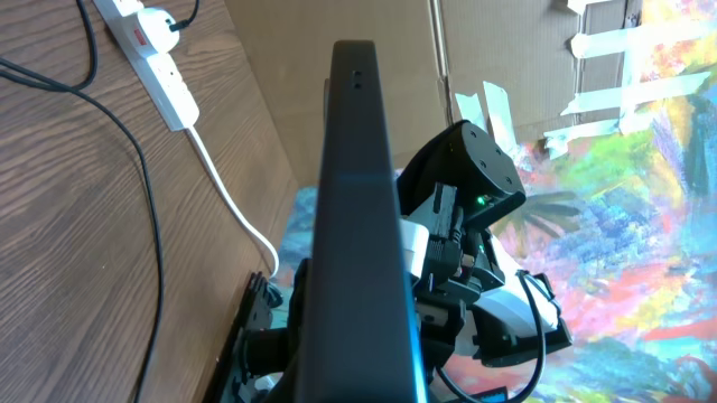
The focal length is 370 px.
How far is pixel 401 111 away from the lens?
907 mm

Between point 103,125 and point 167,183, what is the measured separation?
107 millimetres

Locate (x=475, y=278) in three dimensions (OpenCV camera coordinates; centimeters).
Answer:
(9.5, 6.2, 29.7)

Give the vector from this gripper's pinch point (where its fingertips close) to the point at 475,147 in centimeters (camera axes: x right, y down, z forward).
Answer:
(7.5, -6.9, 13.8)

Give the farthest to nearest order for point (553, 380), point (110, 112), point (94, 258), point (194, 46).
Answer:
point (553, 380)
point (194, 46)
point (110, 112)
point (94, 258)

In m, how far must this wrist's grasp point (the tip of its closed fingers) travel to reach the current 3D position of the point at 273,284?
0.615

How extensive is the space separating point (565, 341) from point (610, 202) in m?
0.789

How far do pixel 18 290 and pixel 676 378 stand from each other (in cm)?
198.5

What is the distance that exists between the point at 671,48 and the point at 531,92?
309mm

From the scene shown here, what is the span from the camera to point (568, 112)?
902 millimetres

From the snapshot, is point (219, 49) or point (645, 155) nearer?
point (219, 49)

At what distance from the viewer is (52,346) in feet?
0.998

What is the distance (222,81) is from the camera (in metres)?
0.699

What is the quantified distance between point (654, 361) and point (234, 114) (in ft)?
5.613

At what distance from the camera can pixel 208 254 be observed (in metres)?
0.548

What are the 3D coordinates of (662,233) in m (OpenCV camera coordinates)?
(0.915, 0.094, 1.088)

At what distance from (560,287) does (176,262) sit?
1.191 m

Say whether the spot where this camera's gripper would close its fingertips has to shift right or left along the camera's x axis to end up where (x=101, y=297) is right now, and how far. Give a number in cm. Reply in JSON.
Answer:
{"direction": "left", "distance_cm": 25.6}

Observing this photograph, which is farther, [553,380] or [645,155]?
[553,380]

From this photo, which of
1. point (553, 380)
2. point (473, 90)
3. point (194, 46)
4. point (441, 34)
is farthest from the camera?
point (553, 380)

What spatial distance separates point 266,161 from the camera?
2.750 ft

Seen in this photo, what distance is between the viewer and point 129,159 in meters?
0.430

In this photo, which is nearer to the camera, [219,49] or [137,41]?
[137,41]

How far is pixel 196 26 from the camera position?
64.6 cm

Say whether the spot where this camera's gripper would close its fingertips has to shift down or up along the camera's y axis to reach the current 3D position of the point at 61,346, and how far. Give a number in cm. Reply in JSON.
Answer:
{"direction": "down", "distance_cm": 9.1}

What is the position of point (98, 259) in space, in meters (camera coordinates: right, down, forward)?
(-0.263, 0.057, 0.363)

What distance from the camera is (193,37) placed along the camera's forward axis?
625mm
